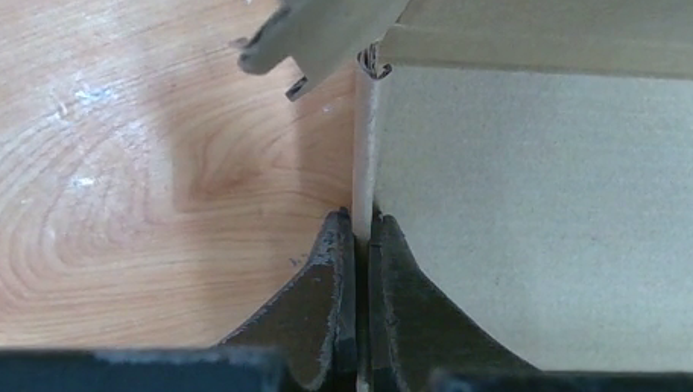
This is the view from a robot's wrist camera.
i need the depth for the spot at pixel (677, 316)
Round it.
About 0.16 m from the camera.
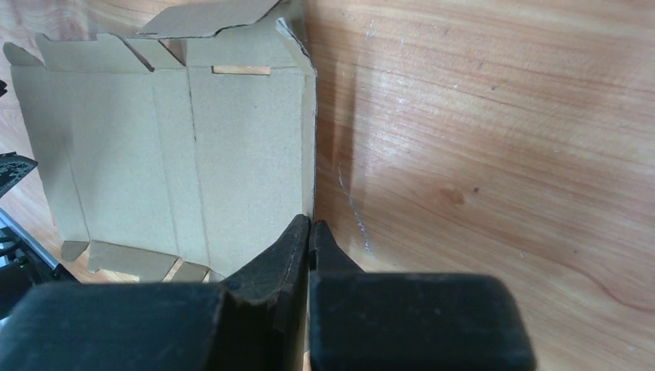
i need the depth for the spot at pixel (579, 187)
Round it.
About 0.10 m from the camera.
